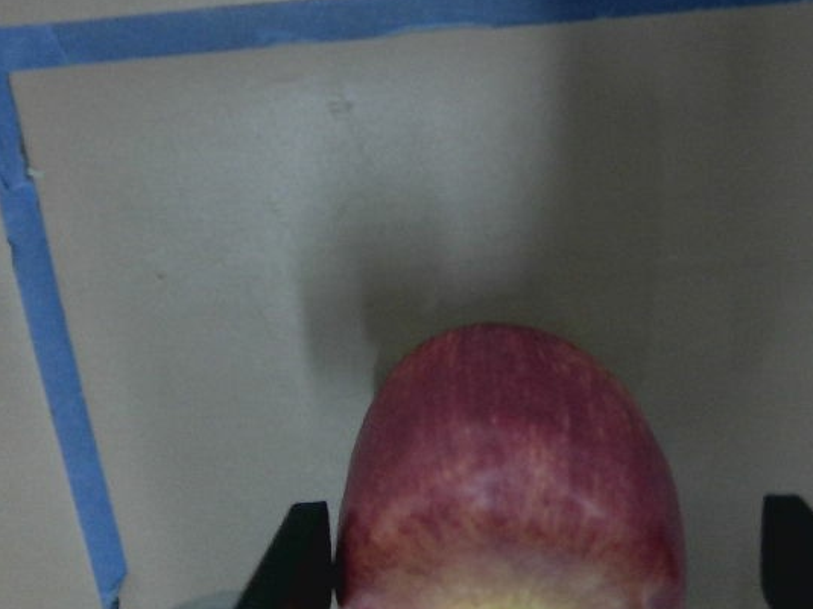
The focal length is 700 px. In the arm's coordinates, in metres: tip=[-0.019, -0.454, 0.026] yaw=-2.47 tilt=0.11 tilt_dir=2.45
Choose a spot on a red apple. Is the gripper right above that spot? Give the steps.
Red apple: at (508, 479)
Going straight down, the gripper lands at: (542, 513)
Gap right in the picture ≈ -0.008 m
Gap up in the picture ≈ 0.022 m
Picture right, in the arm's axes = (cos(yaw), sin(yaw)) = (cos(-2.47), sin(-2.47)) = (-0.783, -0.622)
Picture up, in the arm's axes = (-sin(yaw), cos(yaw)) = (0.622, -0.783)
Move = gap right × picture right + gap up × picture up = -0.008 × (-0.783, -0.622) + 0.022 × (0.622, -0.783) = (0.020, -0.012) m
New position = tip + move = (-0.019, -0.454) + (0.020, -0.012) = (0.001, -0.466) m
Distance to move = √(0.020² + (-0.012)²) = 0.023 m
Lined up (within 0.02 m)? 0.023 ≥ 0.02, so no
